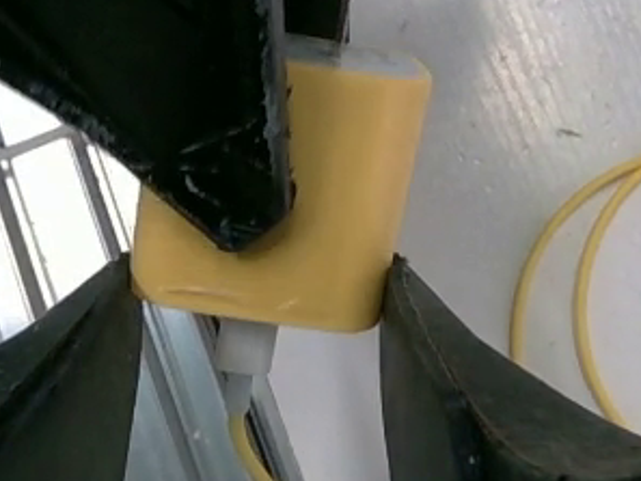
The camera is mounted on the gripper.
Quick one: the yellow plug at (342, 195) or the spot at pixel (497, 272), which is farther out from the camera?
spot at pixel (497, 272)
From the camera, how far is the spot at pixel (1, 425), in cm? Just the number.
8.0
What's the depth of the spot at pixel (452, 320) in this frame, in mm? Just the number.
115
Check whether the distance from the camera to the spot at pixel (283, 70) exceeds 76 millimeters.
Yes
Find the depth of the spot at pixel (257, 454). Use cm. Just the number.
25.3
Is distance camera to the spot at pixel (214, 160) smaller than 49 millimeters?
No
